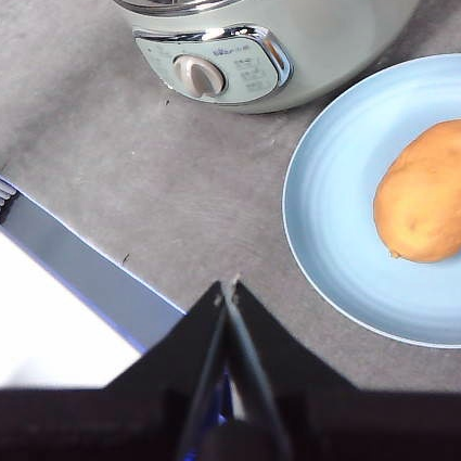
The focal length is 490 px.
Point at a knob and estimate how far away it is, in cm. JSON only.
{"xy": [199, 75], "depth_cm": 34.6}
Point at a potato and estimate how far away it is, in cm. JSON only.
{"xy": [439, 190], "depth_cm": 27.3}
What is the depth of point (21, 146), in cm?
54.8
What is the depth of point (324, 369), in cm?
8.6
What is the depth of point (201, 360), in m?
0.088
